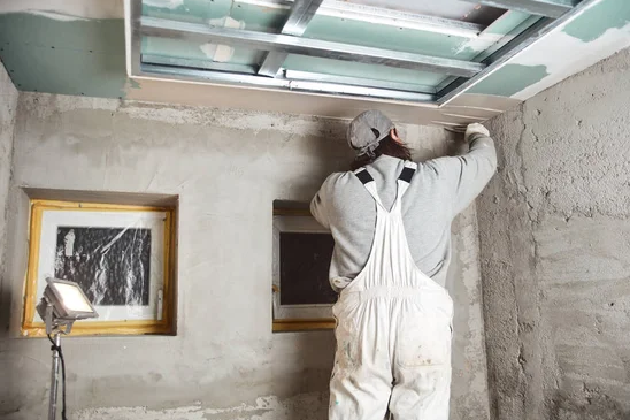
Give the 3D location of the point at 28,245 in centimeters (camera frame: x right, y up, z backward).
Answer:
(-122, -15, -230)

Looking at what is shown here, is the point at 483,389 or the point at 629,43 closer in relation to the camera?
the point at 629,43

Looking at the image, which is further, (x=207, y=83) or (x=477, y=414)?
(x=477, y=414)

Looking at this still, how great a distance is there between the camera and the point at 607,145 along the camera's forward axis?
77.6 inches

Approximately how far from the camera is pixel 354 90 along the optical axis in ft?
7.30

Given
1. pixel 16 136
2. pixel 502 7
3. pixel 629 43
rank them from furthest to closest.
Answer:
pixel 16 136 > pixel 629 43 > pixel 502 7

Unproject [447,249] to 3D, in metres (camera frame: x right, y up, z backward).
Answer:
(0.50, -0.15, -1.98)

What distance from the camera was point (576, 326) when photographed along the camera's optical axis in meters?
2.07

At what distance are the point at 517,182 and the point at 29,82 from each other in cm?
212

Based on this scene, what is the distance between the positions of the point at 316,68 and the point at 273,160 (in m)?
0.55

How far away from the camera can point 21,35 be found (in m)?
1.78

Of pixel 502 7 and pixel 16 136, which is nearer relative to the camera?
pixel 502 7

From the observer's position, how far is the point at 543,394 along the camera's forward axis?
2.21 m

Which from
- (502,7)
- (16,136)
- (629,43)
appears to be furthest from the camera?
(16,136)

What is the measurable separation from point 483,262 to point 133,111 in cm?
180

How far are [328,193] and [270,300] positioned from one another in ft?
2.08

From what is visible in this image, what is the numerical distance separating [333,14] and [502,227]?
1.36m

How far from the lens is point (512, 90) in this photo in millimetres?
2262

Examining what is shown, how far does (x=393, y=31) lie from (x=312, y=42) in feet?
0.93

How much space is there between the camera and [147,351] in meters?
2.19

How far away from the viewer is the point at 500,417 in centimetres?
245

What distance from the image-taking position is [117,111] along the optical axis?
235cm

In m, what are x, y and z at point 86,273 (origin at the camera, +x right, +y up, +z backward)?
(-1.01, -0.28, -2.38)
